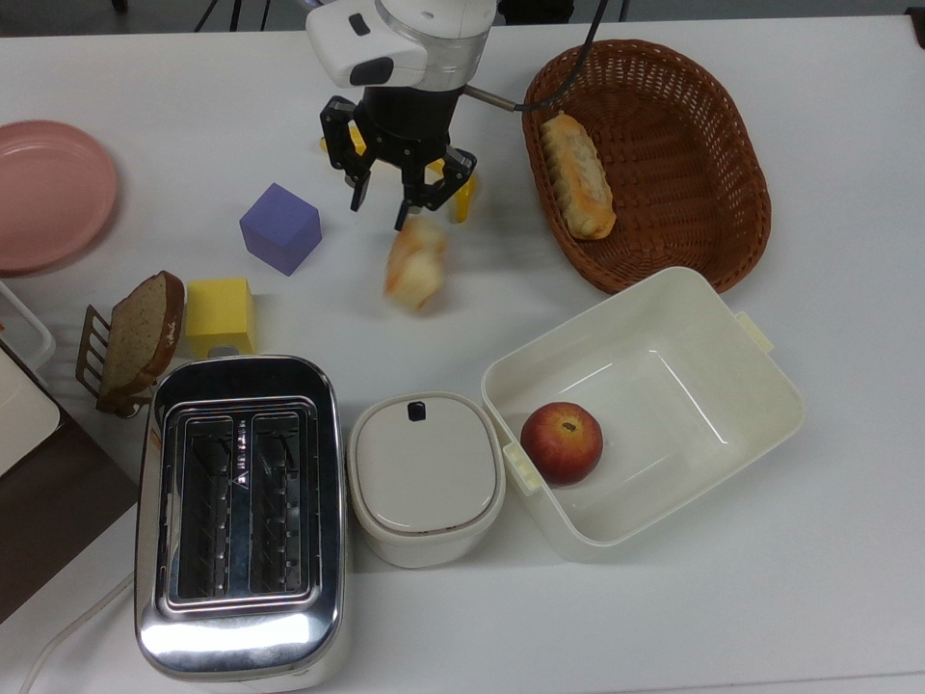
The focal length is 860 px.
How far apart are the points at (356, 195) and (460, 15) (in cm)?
23.0
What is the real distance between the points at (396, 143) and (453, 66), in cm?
11.2
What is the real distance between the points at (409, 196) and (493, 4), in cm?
19.8
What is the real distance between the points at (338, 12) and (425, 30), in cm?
6.9
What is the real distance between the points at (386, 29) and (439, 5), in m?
0.04
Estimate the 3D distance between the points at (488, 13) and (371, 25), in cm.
8.3
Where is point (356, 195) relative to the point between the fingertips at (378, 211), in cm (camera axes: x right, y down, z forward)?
-1.8, -1.2, -2.2
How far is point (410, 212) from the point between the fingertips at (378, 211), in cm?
3.9
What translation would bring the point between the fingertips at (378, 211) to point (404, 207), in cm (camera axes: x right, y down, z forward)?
2.5, 0.1, -3.1
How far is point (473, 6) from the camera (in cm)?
59.2
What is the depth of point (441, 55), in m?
0.61
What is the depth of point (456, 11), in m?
0.59
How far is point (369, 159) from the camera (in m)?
0.74
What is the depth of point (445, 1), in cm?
58.4
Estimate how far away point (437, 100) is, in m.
0.66
